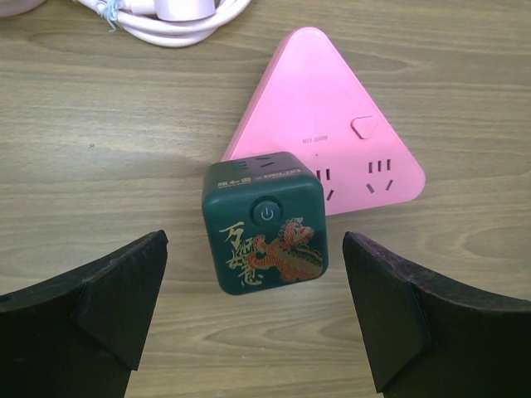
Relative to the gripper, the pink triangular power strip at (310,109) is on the right.
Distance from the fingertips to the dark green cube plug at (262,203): 1.7 cm.
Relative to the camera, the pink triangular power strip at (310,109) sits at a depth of 19.5 cm.
